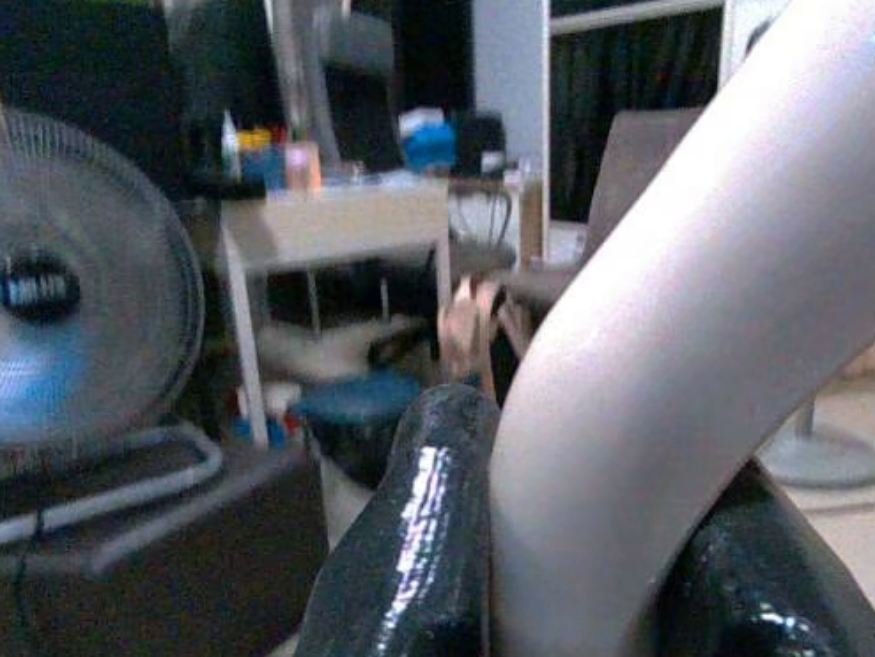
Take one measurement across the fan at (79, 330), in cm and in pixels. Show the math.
Actual span ≈ 50.6 cm
Edge pixels: (79, 131), (79, 517)
Span in pixels = 517 − 131 = 386 px
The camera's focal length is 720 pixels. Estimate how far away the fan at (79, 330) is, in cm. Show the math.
Distance from the camera = focal length × actual span ÷ span in pixels = 720 × 50.6 ÷ 386 = 94.4 cm
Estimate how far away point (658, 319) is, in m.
0.061
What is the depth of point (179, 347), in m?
1.007
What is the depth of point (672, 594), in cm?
6.8
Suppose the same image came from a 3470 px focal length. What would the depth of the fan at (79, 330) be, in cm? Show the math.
Distance from the camera = focal length × actual span ÷ span in pixels = 3470 × 50.6 ÷ 386 = 454.9 cm
